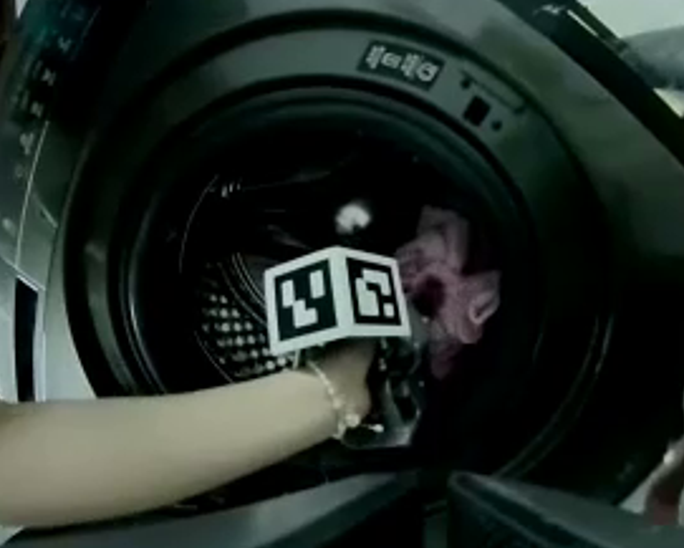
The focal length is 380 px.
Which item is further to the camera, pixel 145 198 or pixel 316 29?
pixel 145 198

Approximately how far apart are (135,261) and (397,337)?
0.747 ft

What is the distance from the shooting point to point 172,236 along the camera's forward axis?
32.1cm

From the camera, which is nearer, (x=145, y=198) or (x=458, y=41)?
(x=458, y=41)

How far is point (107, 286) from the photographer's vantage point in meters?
0.33

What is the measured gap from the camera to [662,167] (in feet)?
0.84

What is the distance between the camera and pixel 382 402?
1.008ft

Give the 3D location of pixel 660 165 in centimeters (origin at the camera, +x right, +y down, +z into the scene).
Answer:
(27.6, -10.3, 25.5)

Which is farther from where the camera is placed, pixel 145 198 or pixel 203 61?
pixel 145 198

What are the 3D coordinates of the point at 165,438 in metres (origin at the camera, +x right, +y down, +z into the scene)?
(-0.115, 0.101, 0.230)

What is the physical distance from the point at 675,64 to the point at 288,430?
3.311 ft

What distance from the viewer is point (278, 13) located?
0.24 meters

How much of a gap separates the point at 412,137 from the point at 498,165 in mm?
71

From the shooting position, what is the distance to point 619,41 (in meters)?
0.87

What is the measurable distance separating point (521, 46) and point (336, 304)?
23.4 centimetres

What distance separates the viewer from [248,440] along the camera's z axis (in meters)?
0.25

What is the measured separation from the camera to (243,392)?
263mm

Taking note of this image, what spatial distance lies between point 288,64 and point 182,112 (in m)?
0.09

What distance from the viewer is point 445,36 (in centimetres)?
24.0

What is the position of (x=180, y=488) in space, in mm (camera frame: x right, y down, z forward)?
(-111, 137, 231)

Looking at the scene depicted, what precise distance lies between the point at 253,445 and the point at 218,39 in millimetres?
279
